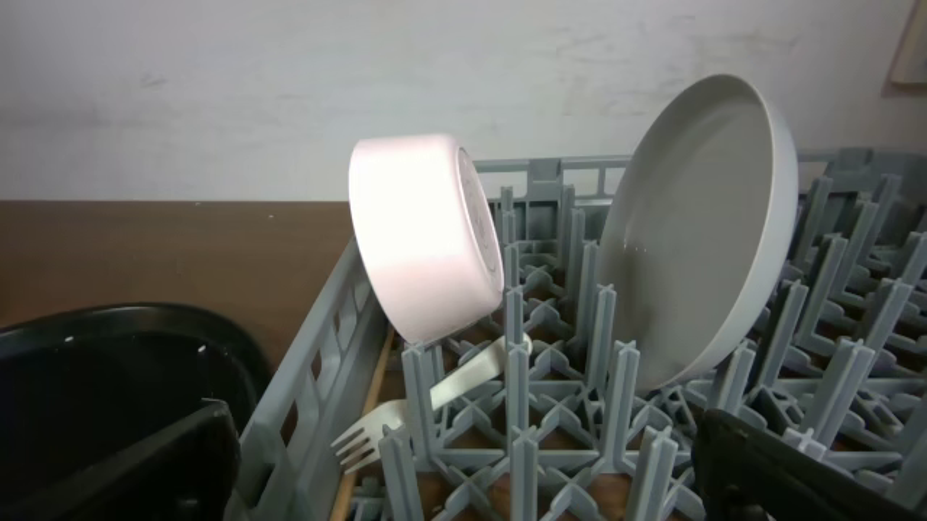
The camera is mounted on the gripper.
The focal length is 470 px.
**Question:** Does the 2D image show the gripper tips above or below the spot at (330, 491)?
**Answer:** In the 2D image, the gripper tips are above the spot at (330, 491).

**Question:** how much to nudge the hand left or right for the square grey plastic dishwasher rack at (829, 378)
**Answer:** Measured left/right from the fingertips, the square grey plastic dishwasher rack sits 0.183 m to the right.

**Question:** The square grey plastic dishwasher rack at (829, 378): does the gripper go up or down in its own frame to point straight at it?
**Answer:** In gripper coordinates, pointing straight at the square grey plastic dishwasher rack at (829, 378) requires the gripper to move down.

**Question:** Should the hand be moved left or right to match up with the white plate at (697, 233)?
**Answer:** The white plate at (697, 233) lies to the gripper's right.

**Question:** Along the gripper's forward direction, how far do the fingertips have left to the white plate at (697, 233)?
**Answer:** The white plate at (697, 233) lies ahead of the gripper tips, along the gripper axis, by 0.171 m.

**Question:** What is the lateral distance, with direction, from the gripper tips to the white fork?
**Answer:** The arm's lateral step to align the jaws with the white fork is 0.016 m to the right.

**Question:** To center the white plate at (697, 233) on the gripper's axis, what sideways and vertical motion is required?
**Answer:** In the tool frame, pointing the fingers straight at the white plate at (697, 233) calls for a shift of 0.131 m to the right and 0.023 m down.

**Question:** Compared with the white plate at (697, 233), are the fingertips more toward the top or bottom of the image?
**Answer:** The fingertips are closer to the bottom edge than the white plate at (697, 233).

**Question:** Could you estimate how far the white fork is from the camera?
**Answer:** The photo places the white fork at a depth of 0.312 m.

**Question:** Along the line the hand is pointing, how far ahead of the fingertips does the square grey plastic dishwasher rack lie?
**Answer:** Along the gripper's pointing direction, the square grey plastic dishwasher rack lies ahead of the fingertips by 0.116 m.

